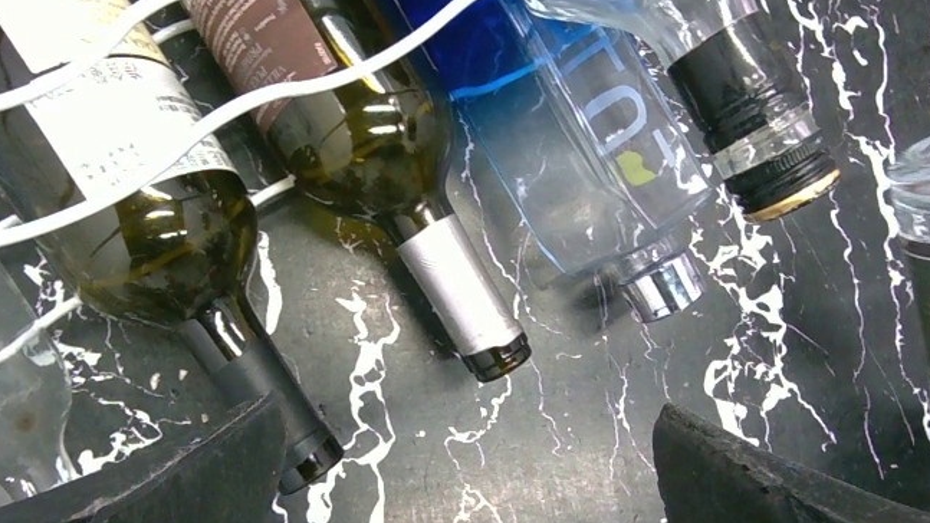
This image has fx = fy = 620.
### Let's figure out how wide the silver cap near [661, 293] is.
2.1 cm

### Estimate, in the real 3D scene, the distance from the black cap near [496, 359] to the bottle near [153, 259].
13.4 cm

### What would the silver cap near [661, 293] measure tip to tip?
3.1 cm

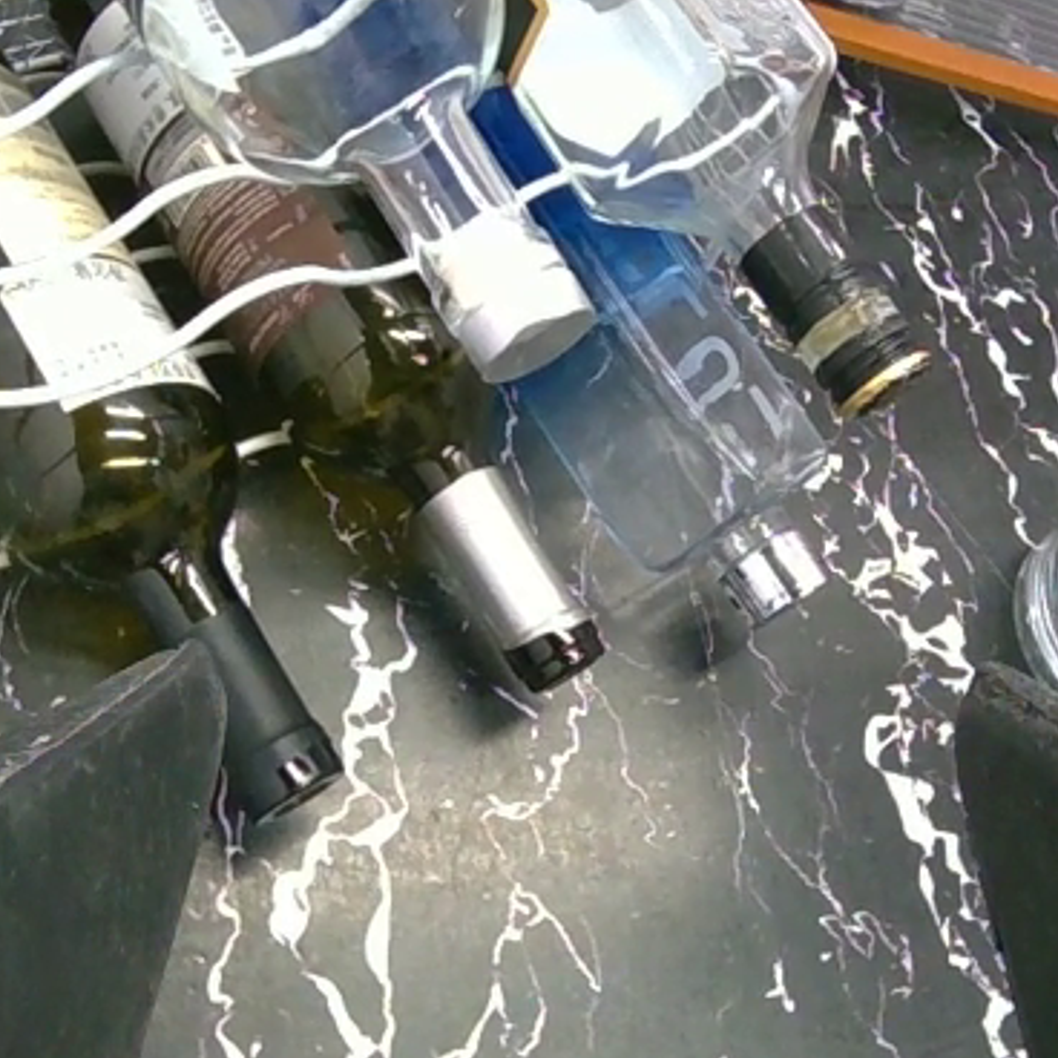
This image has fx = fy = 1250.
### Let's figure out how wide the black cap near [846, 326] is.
2.6 cm

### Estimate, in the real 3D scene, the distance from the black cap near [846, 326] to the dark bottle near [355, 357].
15.0 cm

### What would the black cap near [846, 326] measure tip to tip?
5.5 cm

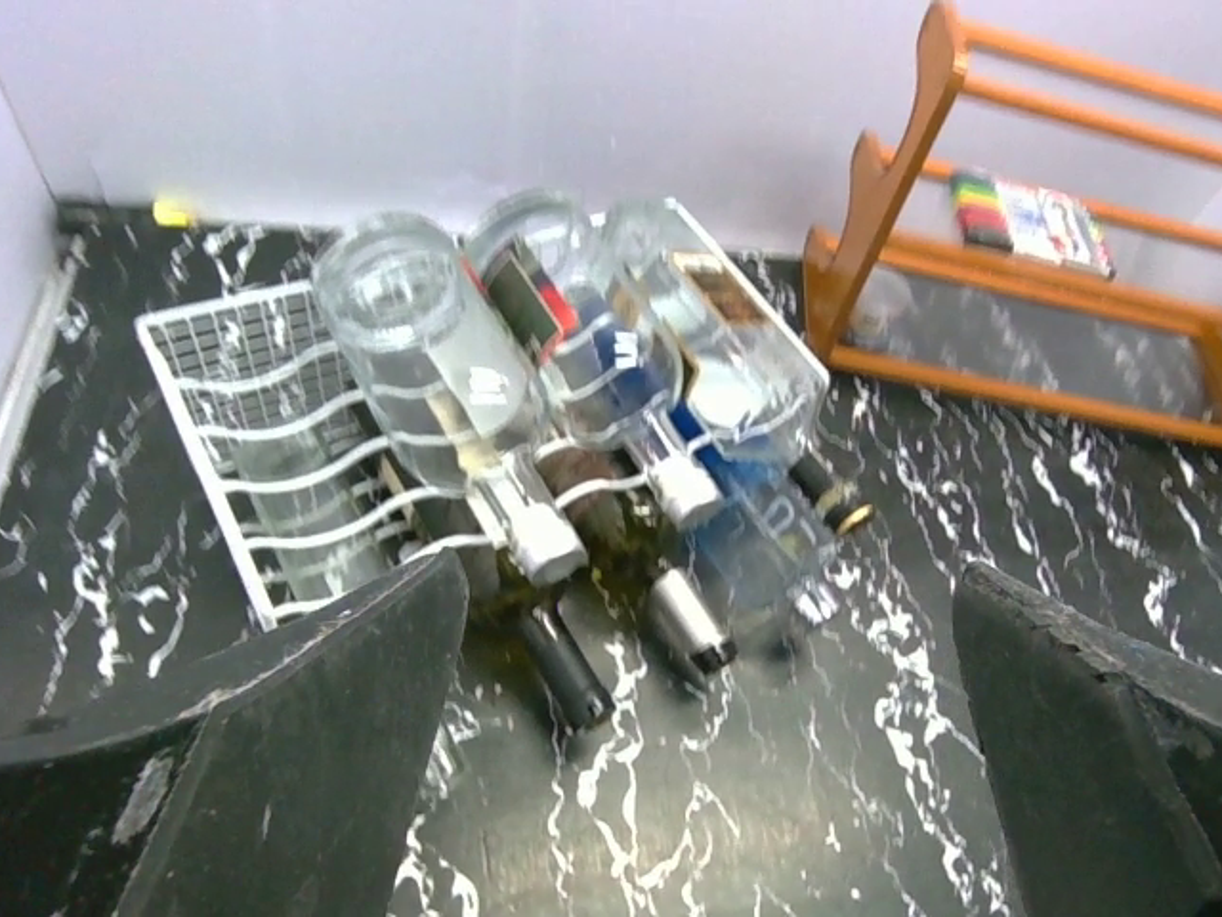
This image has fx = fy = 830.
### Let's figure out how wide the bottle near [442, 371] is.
8.6 cm

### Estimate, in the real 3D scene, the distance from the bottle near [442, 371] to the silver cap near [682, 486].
14.7 cm

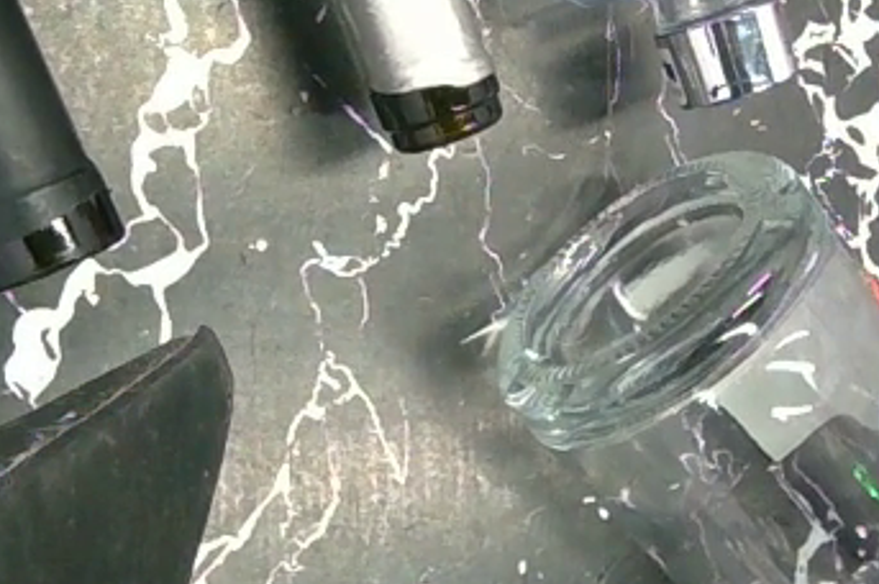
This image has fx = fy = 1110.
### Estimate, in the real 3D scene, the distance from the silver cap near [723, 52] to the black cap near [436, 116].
7.9 cm

